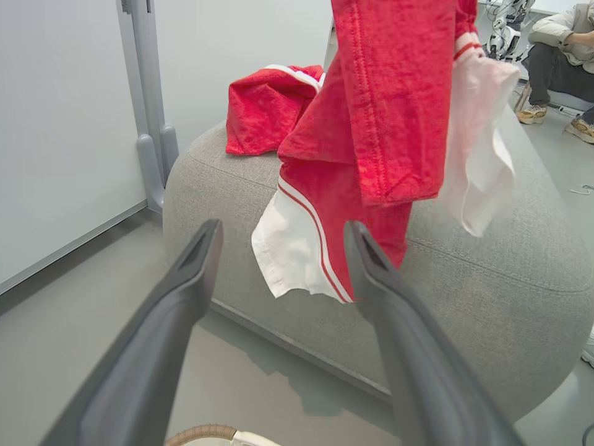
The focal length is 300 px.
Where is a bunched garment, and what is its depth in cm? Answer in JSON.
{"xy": [264, 106], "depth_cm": 38.3}
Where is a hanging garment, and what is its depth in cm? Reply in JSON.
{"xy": [391, 112], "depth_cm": 19.5}
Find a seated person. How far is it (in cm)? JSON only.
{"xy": [589, 56], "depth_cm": 147.9}
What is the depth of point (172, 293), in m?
0.071
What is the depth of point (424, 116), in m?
0.192
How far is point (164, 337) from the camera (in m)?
0.063
